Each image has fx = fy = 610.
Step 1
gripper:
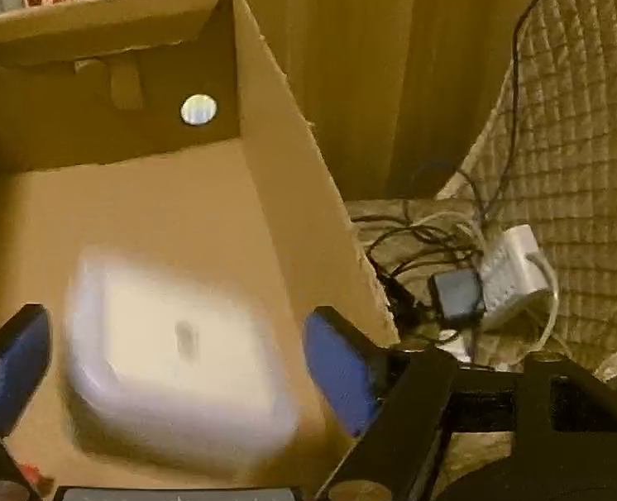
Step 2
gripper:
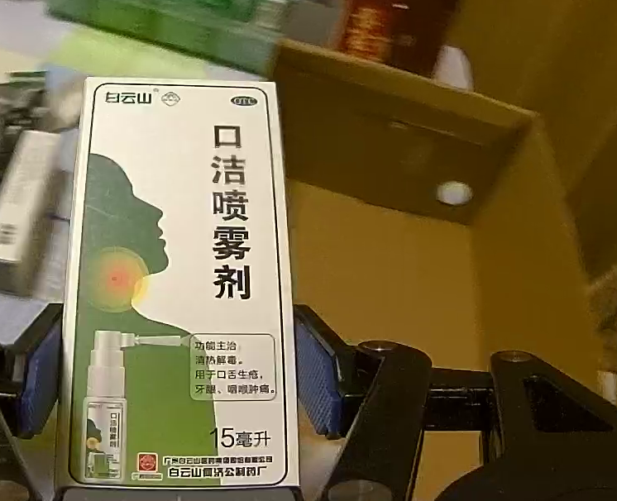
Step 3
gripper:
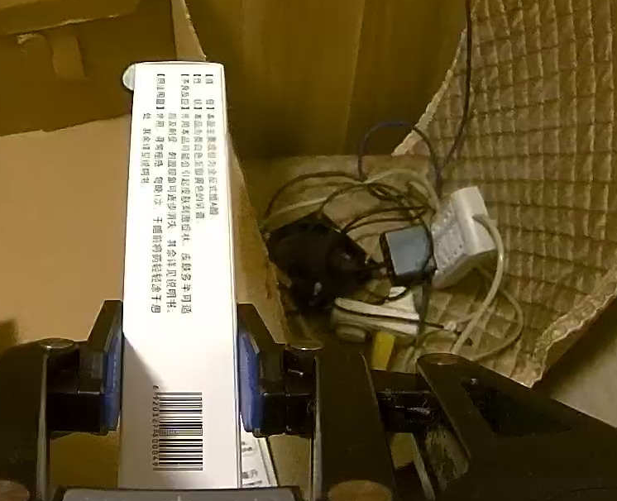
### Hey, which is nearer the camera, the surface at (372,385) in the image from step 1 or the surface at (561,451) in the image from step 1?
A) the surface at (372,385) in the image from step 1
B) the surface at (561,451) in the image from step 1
B)

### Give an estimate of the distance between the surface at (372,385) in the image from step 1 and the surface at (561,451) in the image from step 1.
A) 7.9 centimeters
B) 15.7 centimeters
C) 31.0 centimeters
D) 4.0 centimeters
D)

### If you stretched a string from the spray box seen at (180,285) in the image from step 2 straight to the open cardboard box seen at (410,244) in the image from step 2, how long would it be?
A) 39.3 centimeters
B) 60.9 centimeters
A)

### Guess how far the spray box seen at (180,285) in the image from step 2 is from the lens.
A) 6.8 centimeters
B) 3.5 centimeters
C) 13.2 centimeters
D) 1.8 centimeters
C)

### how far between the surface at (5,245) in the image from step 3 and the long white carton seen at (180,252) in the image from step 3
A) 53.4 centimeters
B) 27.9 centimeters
B)

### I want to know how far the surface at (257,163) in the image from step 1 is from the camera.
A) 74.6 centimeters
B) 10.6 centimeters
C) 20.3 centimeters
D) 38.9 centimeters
D)

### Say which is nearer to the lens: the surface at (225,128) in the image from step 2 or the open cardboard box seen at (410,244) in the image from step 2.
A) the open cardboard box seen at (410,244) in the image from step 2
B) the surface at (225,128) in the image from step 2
B)

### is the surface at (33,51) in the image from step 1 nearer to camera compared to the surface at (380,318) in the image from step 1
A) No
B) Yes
A)

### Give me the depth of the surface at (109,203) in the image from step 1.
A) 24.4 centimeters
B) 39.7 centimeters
B)

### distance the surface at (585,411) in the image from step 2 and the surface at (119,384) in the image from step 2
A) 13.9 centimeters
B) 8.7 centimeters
B)

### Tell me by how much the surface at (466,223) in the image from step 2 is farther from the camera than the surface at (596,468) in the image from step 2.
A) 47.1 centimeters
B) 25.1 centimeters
A)

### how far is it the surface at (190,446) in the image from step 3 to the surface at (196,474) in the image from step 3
0.6 centimeters.

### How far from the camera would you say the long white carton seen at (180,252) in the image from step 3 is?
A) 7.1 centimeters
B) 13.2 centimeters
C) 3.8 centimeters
B)

